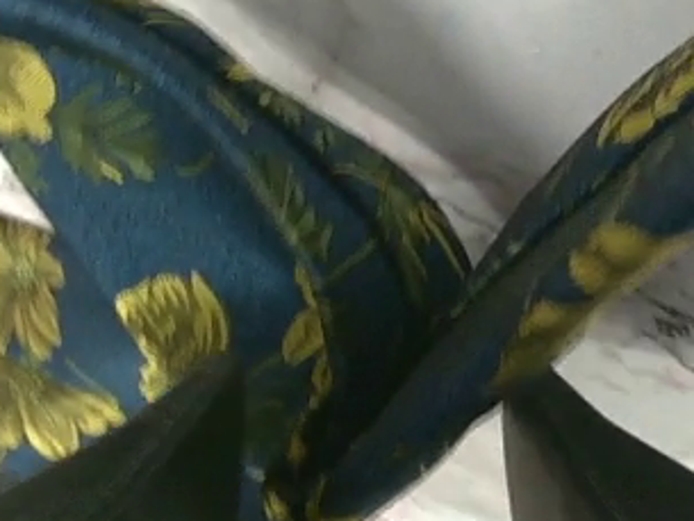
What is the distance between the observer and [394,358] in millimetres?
138

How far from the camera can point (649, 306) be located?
0.142 meters

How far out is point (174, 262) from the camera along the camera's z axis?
152 mm

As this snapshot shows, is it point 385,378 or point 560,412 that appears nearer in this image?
point 560,412

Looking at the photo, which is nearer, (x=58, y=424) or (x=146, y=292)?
(x=146, y=292)

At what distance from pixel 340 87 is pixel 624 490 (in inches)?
3.25

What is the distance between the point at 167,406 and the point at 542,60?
0.069 m

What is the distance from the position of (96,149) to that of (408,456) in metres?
0.072

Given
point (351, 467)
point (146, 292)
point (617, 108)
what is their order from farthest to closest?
point (146, 292), point (351, 467), point (617, 108)

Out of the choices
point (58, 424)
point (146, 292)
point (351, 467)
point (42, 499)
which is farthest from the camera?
point (58, 424)

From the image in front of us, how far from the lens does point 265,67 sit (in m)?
0.149

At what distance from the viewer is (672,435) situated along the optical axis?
160mm

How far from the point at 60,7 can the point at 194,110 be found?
22mm

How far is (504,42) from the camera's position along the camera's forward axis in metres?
0.123

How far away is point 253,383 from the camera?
147mm

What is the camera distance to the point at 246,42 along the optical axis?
148 mm

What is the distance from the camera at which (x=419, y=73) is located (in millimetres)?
134

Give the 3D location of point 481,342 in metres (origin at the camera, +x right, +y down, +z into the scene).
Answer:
(0.018, 0.011, 0.118)

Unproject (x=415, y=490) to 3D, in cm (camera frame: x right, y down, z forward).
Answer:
(1.7, 5.6, 21.9)

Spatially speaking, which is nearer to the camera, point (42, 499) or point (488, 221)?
point (42, 499)

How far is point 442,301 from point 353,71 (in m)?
0.039

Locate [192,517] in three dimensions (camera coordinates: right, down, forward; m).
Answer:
(-0.019, 0.031, 0.110)
